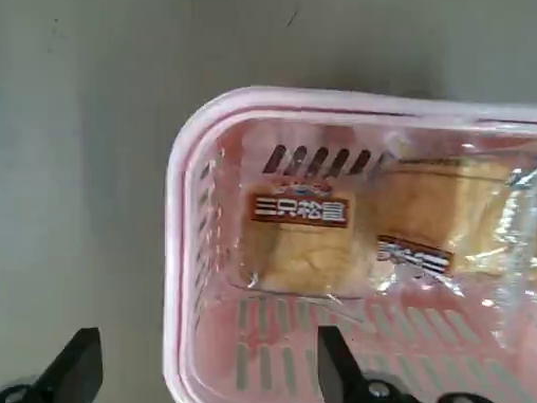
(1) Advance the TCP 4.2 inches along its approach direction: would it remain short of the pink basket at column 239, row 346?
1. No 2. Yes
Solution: 2
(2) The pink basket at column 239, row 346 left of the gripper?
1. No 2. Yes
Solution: 1
